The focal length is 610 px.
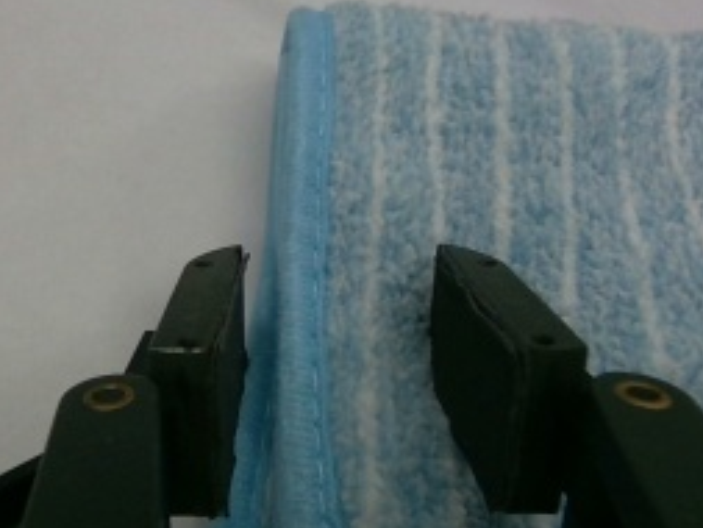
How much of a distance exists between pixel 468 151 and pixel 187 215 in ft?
0.188

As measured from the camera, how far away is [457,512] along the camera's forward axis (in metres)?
0.077

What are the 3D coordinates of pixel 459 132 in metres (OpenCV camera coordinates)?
(0.020, -0.025, 0.118)

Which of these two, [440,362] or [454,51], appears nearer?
[440,362]

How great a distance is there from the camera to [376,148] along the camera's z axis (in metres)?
0.112

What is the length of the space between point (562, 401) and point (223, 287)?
0.043 m

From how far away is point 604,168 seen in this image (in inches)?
4.92

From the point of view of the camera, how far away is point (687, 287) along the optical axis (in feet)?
0.382

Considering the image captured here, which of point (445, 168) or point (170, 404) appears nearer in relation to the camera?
point (170, 404)

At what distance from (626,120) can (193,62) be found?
0.316 ft

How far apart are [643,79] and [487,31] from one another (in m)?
0.035

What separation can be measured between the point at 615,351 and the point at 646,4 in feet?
0.425

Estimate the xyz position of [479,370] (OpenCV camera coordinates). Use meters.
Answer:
(0.015, 0.013, 0.074)

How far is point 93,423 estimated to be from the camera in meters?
0.058

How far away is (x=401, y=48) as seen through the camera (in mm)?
121

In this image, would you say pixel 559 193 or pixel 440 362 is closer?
pixel 440 362

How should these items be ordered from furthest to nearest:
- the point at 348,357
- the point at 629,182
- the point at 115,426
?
the point at 629,182, the point at 348,357, the point at 115,426

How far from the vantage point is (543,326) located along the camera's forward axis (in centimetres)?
7.1

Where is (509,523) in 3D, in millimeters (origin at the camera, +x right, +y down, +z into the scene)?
(20, 32, 78)

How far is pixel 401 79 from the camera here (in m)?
0.119

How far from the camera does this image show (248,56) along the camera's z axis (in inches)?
5.66

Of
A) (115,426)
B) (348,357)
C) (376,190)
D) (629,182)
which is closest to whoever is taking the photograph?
(115,426)

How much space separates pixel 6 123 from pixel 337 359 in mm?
94
